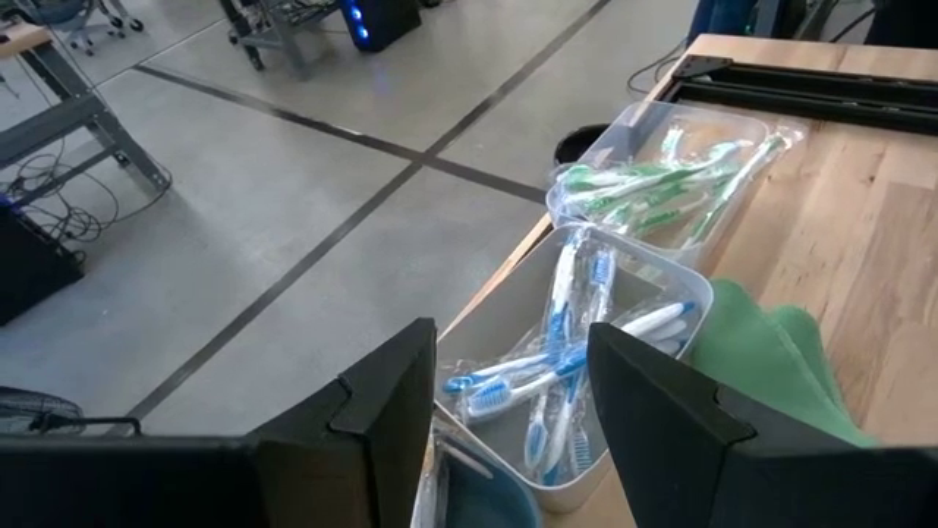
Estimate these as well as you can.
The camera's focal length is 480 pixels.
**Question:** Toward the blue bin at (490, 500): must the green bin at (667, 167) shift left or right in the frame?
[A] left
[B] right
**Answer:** A

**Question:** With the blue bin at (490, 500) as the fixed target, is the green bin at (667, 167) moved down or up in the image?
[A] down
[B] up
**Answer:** A

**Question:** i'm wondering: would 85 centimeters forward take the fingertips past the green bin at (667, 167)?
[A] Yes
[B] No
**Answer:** A

